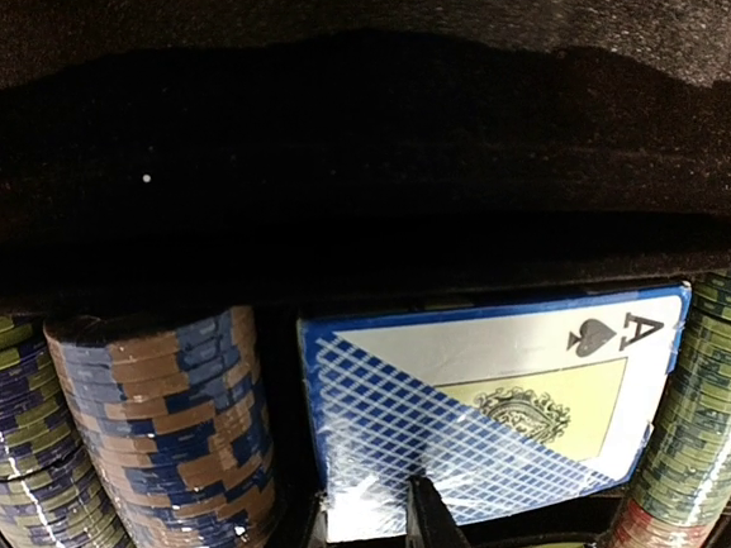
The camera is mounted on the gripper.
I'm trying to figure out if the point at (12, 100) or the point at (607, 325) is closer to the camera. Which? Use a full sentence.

For the point at (12, 100) versus the point at (607, 325), closer to the camera is the point at (12, 100).

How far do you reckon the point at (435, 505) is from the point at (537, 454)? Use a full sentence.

Measured in 3D, the distance from the point at (435, 505) to the point at (537, 454) is 31 mm.

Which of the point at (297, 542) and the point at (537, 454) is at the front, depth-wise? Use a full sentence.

From the camera's viewpoint, the closer of the point at (297, 542) and the point at (537, 454) is the point at (297, 542).

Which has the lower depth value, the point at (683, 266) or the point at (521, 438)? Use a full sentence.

From the camera's viewpoint, the closer of the point at (683, 266) and the point at (521, 438) is the point at (683, 266).

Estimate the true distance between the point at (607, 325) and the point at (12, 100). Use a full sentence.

The real-world distance between the point at (607, 325) and the point at (12, 100) is approximately 117 mm.

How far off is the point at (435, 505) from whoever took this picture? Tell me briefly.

The camera depth at the point at (435, 505) is 78 mm.

